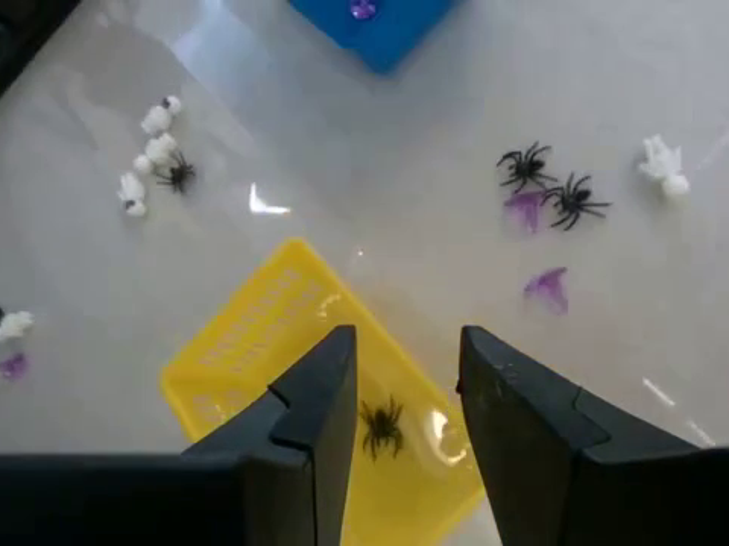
> Seen from in front of a backlit sign showing this photo, does the small black spider at [383, 433] appear to the left or right of the tiny black plastic spider at [573, 203]?
left
> After img = np.fliplr(img), which side of the tiny black plastic spider at [573, 203] is the small black spider at [383, 433] on, right or left?
right
